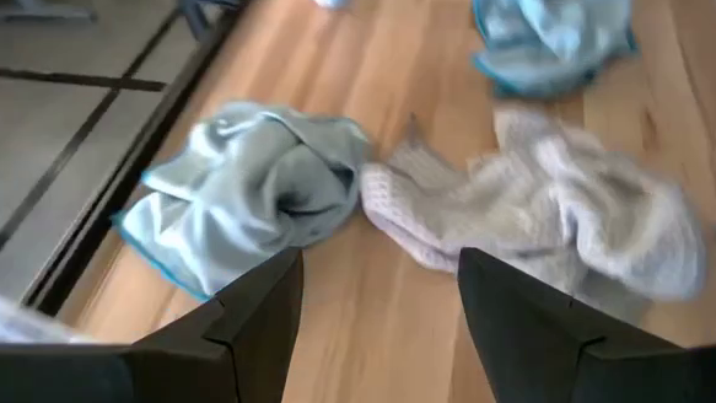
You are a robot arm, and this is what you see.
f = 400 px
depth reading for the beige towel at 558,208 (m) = 0.26
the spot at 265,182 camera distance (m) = 0.29
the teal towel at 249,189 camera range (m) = 0.28
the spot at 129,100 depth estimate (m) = 1.87
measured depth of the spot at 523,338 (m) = 0.08
